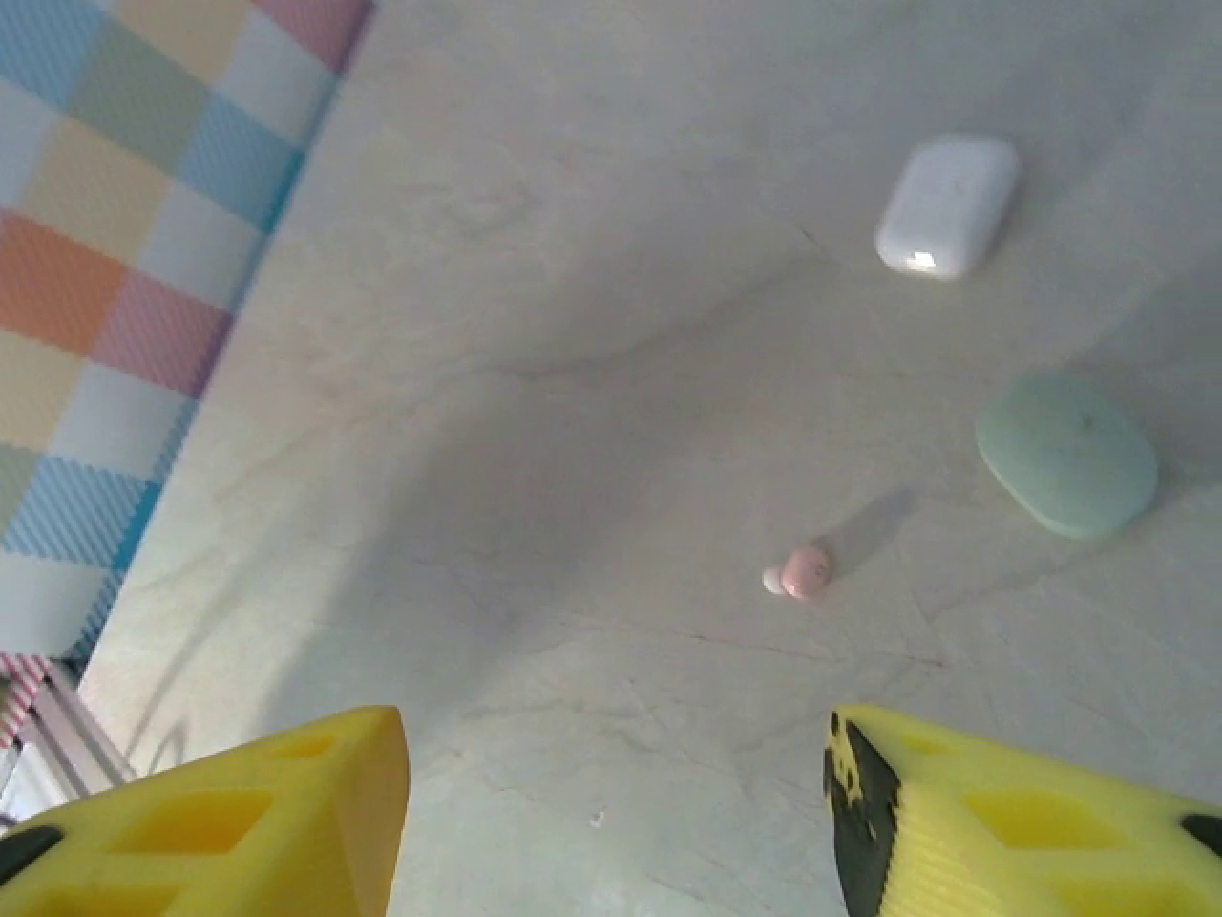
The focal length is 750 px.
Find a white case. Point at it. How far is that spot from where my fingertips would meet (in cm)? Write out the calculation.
Where the fingertips would meet: pixel (614, 744), depth ~ 9.3 cm
White case: pixel (957, 186), depth ~ 29.7 cm
Forward = object depth - fingertip depth = 29.7 - 9.3 = 20.4 cm
Right of the fingertips ~ 14.0 cm
Down from the fingertips ~ -14.5 cm
Distance = sqrt(forward**2 + right**2 + down**2) = sqrt(20.4**2 + 14.0**2 + (-14.5)**2) = 28.7 cm
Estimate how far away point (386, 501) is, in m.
0.471
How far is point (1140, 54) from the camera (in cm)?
29.3
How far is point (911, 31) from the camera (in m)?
0.357
